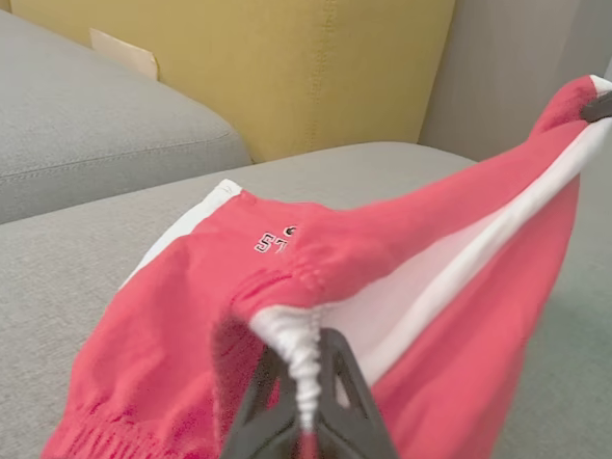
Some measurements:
Q1. Where along the depth axis is the point at column 113, row 433, counting from the camera? (Unit: centimetres)
A1. About 15.9 centimetres

Q2. How much distance lies between the point at column 138, row 181 and the point at column 113, row 433, point to point? (Unit: centimetres)
A2. About 49.1 centimetres

Q3. What's nearer the camera in this picture, the point at column 604, row 312 or the point at column 334, row 122?
A3. The point at column 604, row 312

